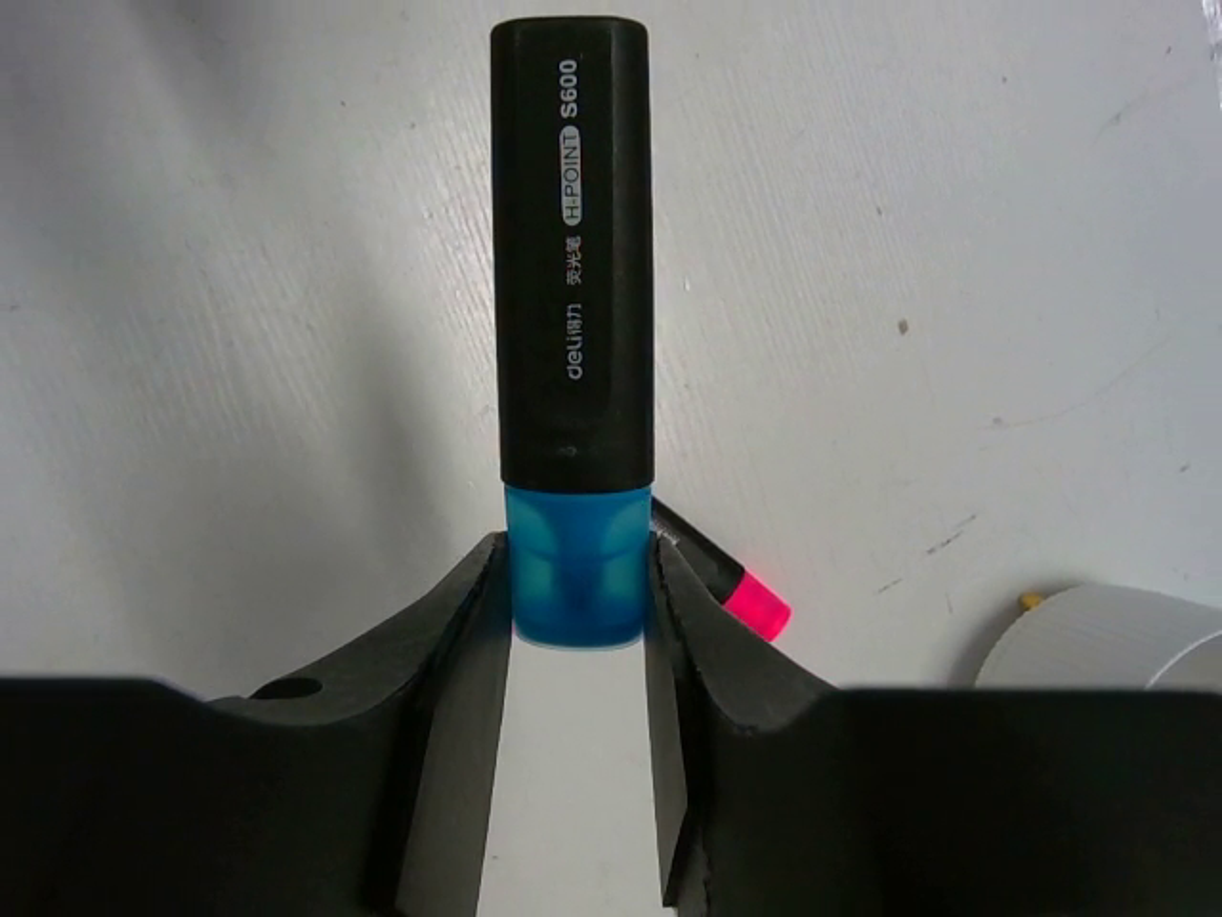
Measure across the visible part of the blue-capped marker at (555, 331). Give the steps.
True size: about 2.6 cm
Edge pixels: (497, 333), (652, 329)
Size in pixels = sqrt((652 - 497)^2 + (333 - 329)^2) = 155 px
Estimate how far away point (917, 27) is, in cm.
34.4
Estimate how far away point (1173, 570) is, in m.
0.421
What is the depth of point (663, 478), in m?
0.336
